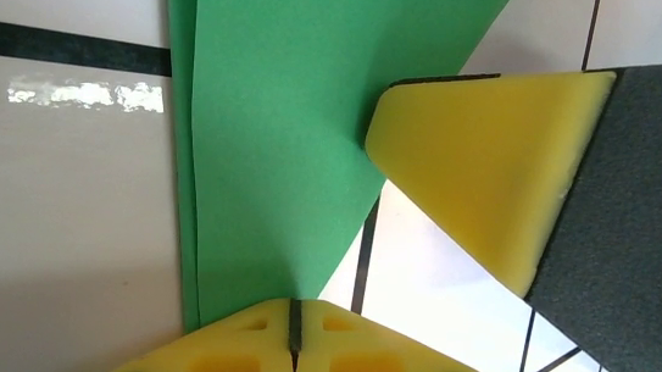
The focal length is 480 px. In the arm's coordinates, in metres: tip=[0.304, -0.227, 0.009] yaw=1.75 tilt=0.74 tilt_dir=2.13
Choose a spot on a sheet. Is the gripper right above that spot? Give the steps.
Sheet: at (284, 109)
Going straight down, the gripper lands at: (286, 318)
Error right in the picture ≈ -0.002 m
Error up in the picture ≈ 0.042 m
Picture right, in the arm's axes = (cos(yaw), sin(yaw)) = (cos(1.75), sin(1.75)) = (-0.178, 0.984)
Picture up, in the arm's axes = (-sin(yaw), cos(yaw)) = (-0.984, -0.178)
Move = error right · picture right + error up · picture up = -0.002 · (-0.178, 0.984) + 0.042 · (-0.984, -0.178) = (-0.041, -0.009) m
New position = tip + move = (0.304, -0.227) + (-0.041, -0.009) = (0.263, -0.236) m
Distance to move = √((-0.041)² + (-0.009)²) = 0.042 m
Lined up (within 0.02 m)? 0.042 ≥ 0.02, so no
